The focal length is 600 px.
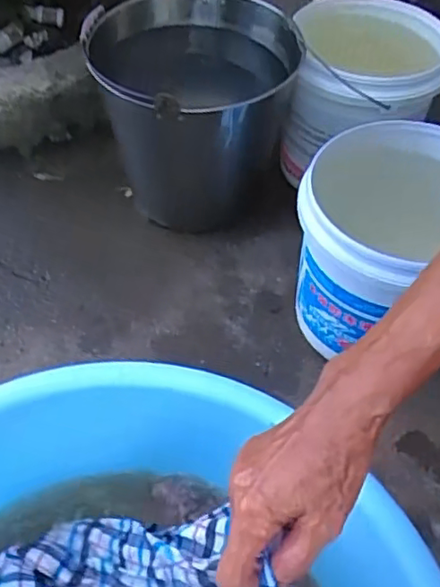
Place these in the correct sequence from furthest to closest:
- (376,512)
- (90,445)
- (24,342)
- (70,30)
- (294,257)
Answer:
(70,30)
(294,257)
(24,342)
(90,445)
(376,512)

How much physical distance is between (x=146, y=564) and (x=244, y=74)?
796 millimetres

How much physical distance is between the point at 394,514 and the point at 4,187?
0.847 metres

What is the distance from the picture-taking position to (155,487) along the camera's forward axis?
2.308ft

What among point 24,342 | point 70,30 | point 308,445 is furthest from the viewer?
point 70,30

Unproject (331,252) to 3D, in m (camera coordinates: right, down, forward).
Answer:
(0.130, -0.048, 0.711)

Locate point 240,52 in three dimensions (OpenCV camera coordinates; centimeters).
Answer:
(3.5, -41.5, 102.7)

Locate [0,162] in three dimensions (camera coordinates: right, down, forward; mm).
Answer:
(-402, -240, 1074)

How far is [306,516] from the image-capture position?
1.152 feet

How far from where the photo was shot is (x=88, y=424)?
64.6cm

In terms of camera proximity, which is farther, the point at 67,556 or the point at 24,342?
the point at 24,342

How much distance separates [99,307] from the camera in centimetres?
92.6

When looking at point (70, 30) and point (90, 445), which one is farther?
point (70, 30)

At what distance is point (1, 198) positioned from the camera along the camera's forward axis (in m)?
1.066

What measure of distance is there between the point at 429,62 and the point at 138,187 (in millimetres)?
620

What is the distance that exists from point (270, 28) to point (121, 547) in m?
0.827

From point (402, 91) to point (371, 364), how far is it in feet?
2.236

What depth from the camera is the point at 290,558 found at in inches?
14.13

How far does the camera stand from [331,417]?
36.6cm

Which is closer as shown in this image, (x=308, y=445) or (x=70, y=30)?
(x=308, y=445)

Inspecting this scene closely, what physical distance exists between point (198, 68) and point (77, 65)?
0.780 feet

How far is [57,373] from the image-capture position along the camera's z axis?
61.4cm

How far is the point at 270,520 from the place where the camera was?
35.2 cm
